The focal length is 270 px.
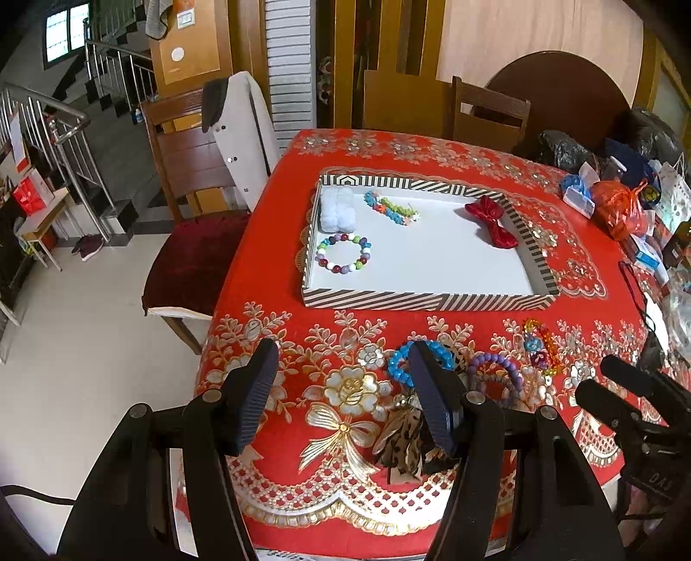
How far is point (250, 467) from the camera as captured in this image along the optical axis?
18.5cm

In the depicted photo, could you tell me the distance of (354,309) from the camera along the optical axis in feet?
0.96

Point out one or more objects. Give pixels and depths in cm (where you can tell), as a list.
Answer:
- multicoloured bead bracelet (343, 255)
- flower bracelet (391, 209)
- blue bracelet (404, 363)
- striped-rimmed white tray (423, 302): 27.3 cm
- red bow (492, 227): 36.3 cm

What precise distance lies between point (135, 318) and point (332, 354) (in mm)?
1378

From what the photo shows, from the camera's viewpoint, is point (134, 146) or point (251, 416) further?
point (134, 146)

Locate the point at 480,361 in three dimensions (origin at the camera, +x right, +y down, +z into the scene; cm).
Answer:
(14.7, 8.4, 24.8)

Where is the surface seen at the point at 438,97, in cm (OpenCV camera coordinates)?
(38.3, -74.1, 82.7)

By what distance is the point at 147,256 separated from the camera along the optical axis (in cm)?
136.4

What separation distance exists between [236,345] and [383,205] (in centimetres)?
28.8

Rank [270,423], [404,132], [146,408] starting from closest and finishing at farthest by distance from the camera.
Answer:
1. [146,408]
2. [270,423]
3. [404,132]

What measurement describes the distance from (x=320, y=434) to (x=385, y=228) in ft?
0.92

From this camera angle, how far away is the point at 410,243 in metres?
0.36

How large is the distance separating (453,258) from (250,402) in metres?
0.33

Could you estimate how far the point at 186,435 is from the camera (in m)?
0.06

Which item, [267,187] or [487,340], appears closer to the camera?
[487,340]

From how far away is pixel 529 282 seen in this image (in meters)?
0.32

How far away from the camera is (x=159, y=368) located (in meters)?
0.95

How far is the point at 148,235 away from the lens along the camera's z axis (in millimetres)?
1493
